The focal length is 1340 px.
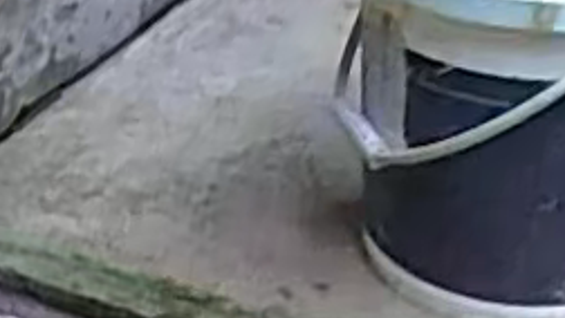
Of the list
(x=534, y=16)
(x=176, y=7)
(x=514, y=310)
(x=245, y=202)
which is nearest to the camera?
(x=534, y=16)

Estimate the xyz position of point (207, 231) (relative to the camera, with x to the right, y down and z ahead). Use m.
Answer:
(-0.073, 0.070, 1.298)

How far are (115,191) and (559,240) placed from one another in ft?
1.421

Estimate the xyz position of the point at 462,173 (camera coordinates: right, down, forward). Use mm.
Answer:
(145, 11, 1097)

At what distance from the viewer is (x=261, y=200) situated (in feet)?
4.133

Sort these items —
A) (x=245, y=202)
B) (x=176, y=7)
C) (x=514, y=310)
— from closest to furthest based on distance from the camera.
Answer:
(x=514, y=310) < (x=245, y=202) < (x=176, y=7)

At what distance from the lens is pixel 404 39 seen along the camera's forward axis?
41.40 inches

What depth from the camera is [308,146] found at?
132.8 cm

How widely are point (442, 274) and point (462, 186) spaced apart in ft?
0.376

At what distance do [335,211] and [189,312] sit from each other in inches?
6.59

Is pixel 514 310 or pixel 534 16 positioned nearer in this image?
pixel 534 16

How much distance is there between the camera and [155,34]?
4.850 feet

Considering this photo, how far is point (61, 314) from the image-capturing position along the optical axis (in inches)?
45.17

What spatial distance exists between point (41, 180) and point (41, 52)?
0.154 metres

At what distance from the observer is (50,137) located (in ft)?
4.493

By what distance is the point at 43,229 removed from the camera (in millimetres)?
1246

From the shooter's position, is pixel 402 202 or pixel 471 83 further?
pixel 402 202

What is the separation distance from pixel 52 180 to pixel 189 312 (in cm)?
24.5

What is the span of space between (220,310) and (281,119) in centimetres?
26.9

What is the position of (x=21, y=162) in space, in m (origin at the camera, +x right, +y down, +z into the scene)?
(-0.261, 0.004, 1.326)

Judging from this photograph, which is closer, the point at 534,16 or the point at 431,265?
the point at 534,16

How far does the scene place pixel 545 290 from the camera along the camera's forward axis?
43.33 inches

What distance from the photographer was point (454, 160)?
108.4 centimetres
